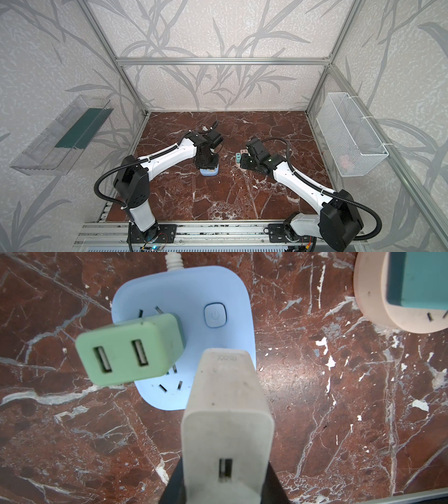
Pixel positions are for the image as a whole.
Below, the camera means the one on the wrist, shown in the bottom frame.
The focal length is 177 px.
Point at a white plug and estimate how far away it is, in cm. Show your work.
Position in the image: (225, 423)
Edge pixels: (181, 432), (273, 432)
Span in the image = 273 - 181 = 92 px
True span ~ 3.1 cm
Depth = focal length * true span / span in the image = 177 * 3.1 / 92 = 6.0 cm
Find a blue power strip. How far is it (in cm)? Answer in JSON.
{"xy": [186, 287], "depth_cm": 11.8}
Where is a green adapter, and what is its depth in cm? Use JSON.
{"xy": [131, 350], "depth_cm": 8.3}
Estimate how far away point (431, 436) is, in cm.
22.5
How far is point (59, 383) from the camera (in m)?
0.165
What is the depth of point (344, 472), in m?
0.236
